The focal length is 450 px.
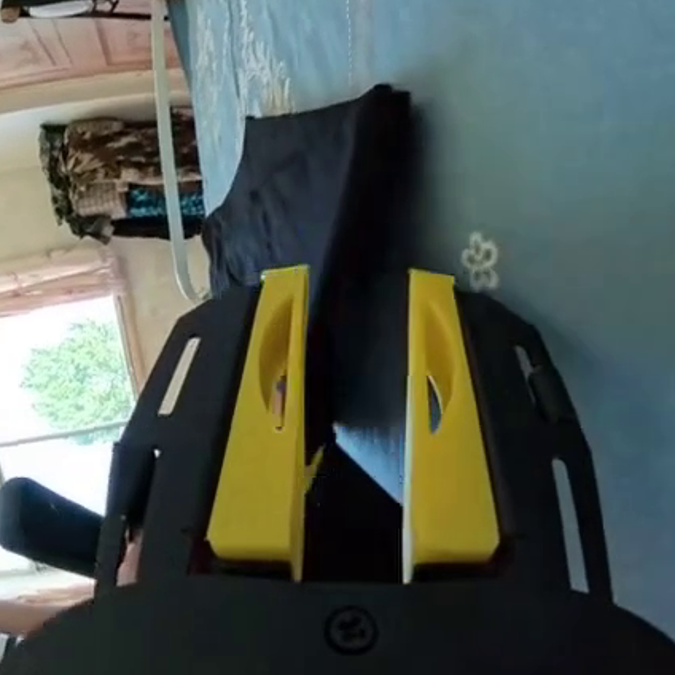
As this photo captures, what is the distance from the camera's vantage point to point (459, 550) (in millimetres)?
63

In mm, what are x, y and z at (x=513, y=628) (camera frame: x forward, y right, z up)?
(47, 21, -37)

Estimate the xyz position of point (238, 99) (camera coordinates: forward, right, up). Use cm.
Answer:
(44.3, -11.2, 25.8)

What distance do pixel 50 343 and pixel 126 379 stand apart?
53.0 cm

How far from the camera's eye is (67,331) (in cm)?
246.6

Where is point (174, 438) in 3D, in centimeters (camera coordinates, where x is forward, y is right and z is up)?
(7.7, -2.9, -1.8)

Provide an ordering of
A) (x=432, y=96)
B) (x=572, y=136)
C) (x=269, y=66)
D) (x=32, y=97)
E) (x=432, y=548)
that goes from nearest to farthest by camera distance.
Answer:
1. (x=432, y=548)
2. (x=572, y=136)
3. (x=432, y=96)
4. (x=269, y=66)
5. (x=32, y=97)

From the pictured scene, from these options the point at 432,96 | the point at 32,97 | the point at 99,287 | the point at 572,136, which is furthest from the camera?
the point at 99,287

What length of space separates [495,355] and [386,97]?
11.0 cm

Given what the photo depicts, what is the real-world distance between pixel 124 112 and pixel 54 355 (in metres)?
1.60

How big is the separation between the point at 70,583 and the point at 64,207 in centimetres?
252.8

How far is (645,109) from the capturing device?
74mm

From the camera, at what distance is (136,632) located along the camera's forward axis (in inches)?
1.85

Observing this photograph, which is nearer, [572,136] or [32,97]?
[572,136]

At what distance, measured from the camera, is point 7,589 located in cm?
249.7

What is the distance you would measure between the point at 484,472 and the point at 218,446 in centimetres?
4.5

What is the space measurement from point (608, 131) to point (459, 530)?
3.57 inches

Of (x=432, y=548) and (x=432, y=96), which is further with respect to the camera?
(x=432, y=96)

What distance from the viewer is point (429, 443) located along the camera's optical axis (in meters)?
0.08

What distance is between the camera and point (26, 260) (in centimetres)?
216.8

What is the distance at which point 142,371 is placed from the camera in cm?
259.7

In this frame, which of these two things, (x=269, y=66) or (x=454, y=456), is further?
(x=269, y=66)

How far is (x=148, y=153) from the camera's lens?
5.394 ft
